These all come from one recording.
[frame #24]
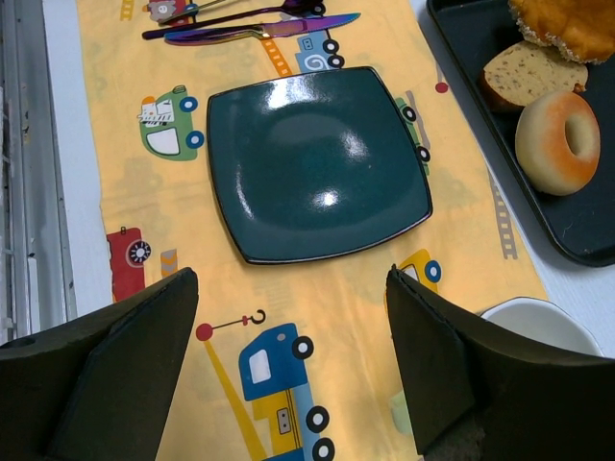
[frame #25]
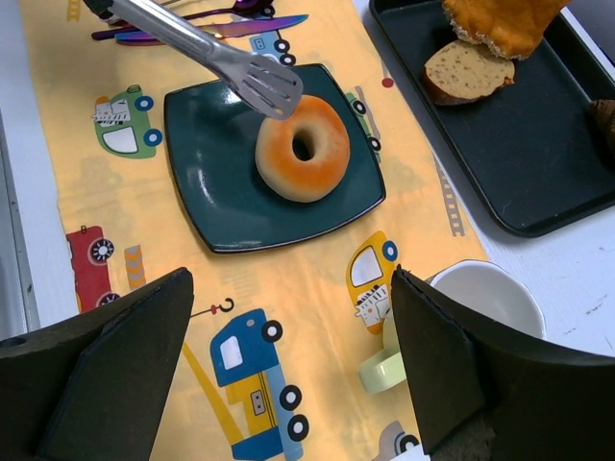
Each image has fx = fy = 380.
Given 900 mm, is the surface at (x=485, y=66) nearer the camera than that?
yes
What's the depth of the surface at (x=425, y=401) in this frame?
110 mm
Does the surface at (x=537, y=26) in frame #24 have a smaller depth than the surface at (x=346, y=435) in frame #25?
no
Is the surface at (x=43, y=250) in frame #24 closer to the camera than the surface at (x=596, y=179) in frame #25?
yes
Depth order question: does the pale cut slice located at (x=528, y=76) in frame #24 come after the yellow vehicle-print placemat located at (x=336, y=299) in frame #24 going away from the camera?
yes
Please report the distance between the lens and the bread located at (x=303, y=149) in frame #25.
344 mm
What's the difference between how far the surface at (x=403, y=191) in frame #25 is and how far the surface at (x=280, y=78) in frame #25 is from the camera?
68 mm
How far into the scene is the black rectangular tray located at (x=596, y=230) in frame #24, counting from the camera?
350 mm
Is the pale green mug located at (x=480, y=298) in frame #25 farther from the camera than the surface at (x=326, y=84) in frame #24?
no
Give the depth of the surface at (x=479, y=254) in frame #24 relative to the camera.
337 mm
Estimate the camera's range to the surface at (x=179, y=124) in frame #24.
369 mm
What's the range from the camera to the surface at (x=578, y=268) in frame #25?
375 mm
